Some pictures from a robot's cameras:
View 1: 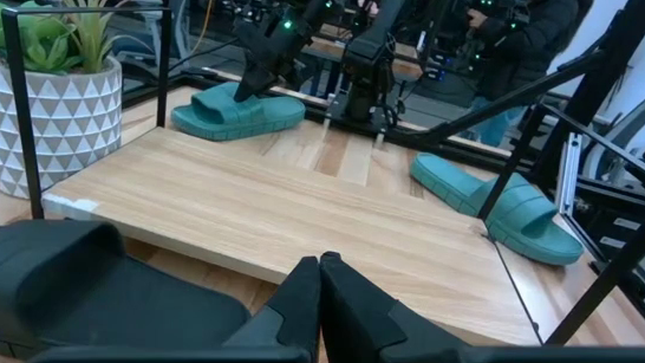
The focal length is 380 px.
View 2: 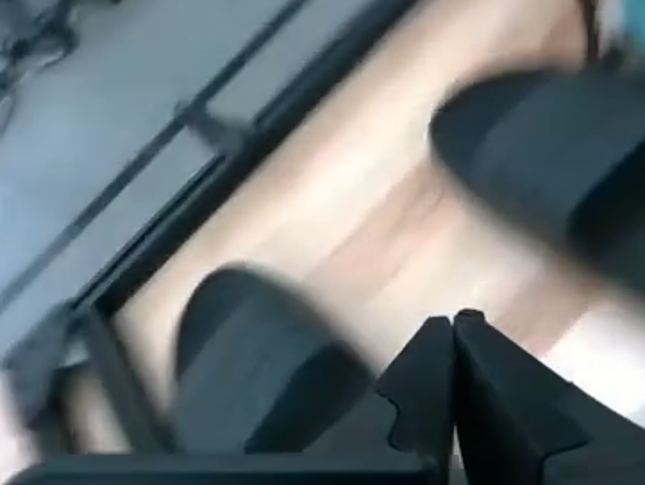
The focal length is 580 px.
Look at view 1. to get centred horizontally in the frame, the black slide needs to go right.
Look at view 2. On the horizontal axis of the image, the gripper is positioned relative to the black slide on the left.
